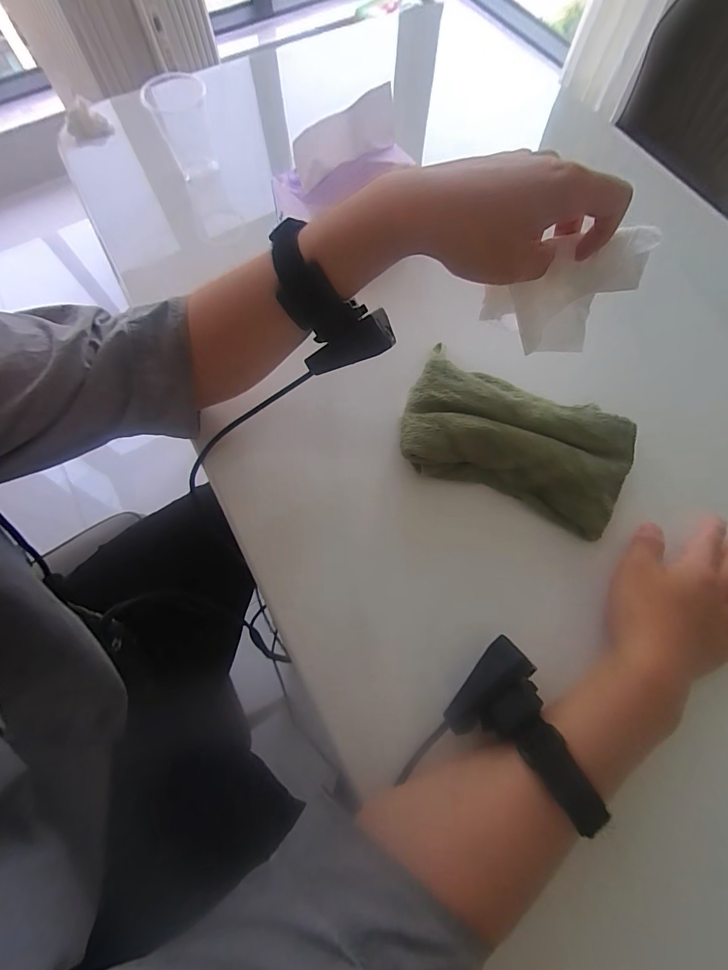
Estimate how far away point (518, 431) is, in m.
0.323
